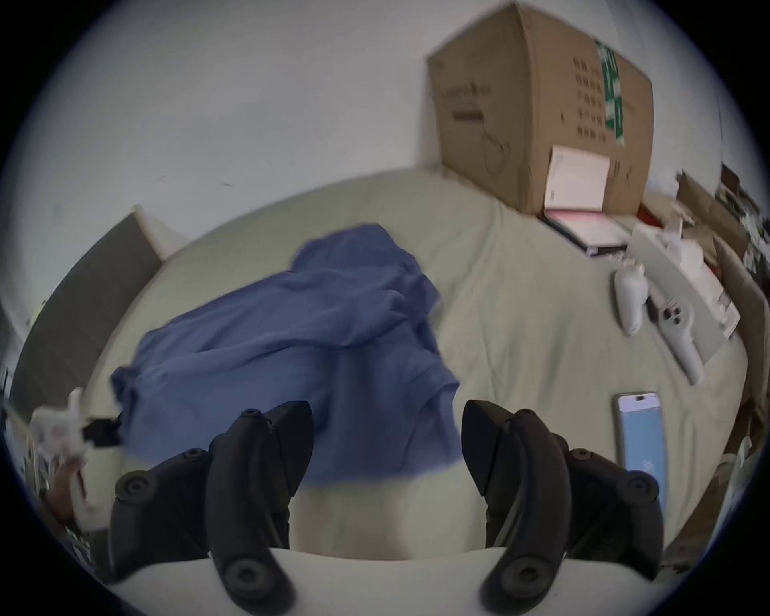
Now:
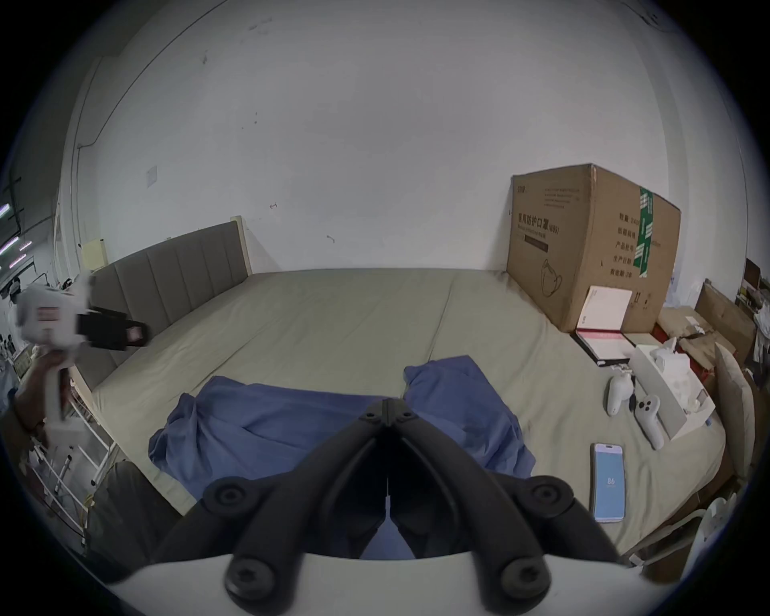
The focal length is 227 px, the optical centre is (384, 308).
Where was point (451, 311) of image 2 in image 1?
[362, 217]
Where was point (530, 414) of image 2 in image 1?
[496, 357]
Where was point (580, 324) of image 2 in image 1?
[548, 201]
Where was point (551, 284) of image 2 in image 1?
[496, 157]
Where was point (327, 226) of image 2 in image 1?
[219, 174]
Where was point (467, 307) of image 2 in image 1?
[384, 208]
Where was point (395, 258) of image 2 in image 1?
[303, 181]
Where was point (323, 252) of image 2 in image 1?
[225, 203]
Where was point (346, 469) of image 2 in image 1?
on the gripper
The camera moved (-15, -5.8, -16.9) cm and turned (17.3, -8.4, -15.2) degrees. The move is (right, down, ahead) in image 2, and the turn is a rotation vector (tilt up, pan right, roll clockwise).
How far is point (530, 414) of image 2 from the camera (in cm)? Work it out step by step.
In image 1: (496, 357)
Lens distortion: too large to triangulate
Depth ≈ 32.8 cm
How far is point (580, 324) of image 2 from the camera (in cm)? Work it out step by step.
In image 1: (548, 201)
Lens distortion: too large to triangulate
Depth ≈ 52.4 cm
